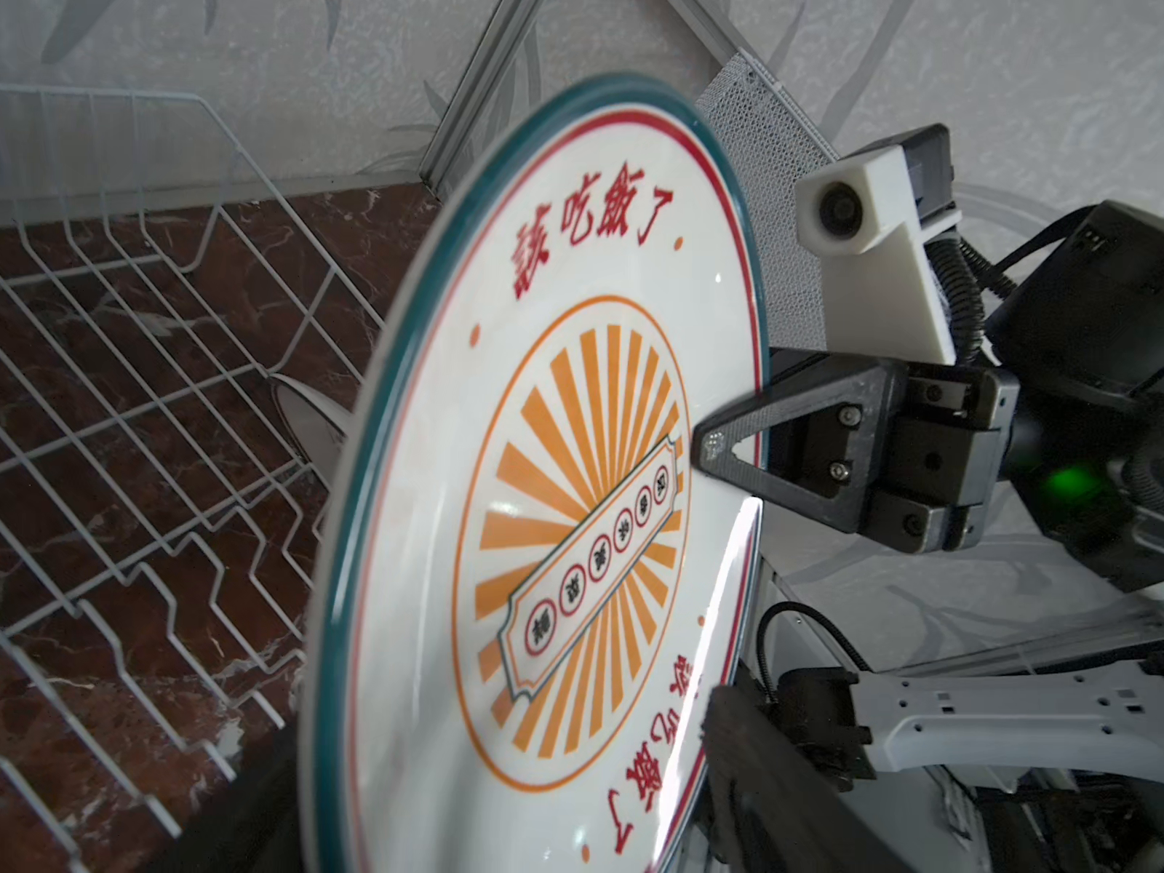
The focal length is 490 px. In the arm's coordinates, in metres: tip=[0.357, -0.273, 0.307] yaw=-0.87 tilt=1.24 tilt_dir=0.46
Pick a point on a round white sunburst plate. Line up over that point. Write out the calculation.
Round white sunburst plate: pixel (531, 604)
Spot straight below the gripper: (487, 731)
Offset right in the image ~ 0.006 m
Offset up in the image ~ 0.025 m
Image right, in the arm's axes = (cos(yaw), sin(yaw)) = (cos(-0.87), sin(-0.87)) = (0.645, -0.764)
Image up, in the arm's axes = (-sin(yaw), cos(yaw)) = (0.764, 0.645)
Move = offset right * image right + offset up * image up = 0.006 * (0.645, -0.764) + 0.025 * (0.764, 0.645) = (0.023, 0.012) m
Target = tip + move = (0.357, -0.273) + (0.023, 0.012) = (0.380, -0.261) m
Length of the move = sqrt(0.023**2 + 0.012**2) = 0.026 m
Already lined up (within 0.02 m)? 0.026 >= 0.02, so no
